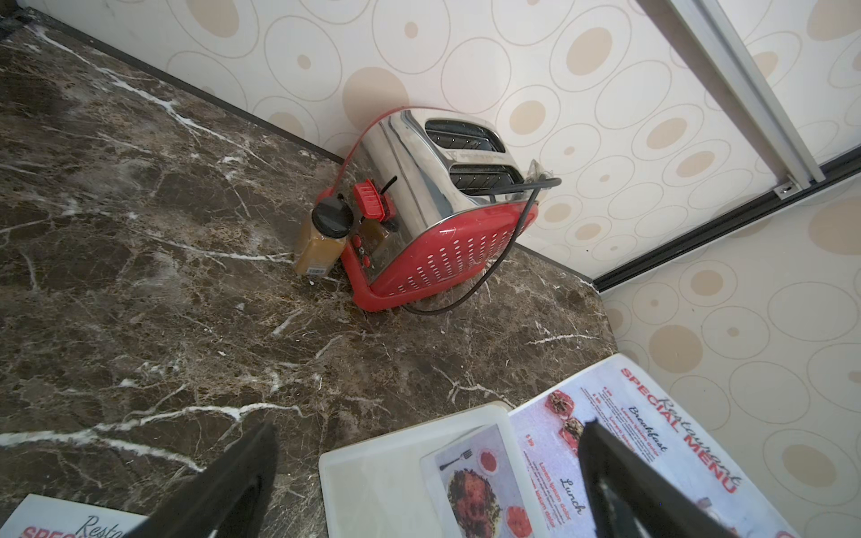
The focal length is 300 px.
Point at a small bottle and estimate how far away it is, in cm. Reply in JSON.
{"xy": [327, 227], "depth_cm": 31.9}
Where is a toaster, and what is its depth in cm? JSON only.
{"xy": [428, 172], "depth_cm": 31.7}
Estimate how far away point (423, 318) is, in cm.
46.4
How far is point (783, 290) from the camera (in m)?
0.589
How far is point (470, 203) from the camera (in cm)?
31.9
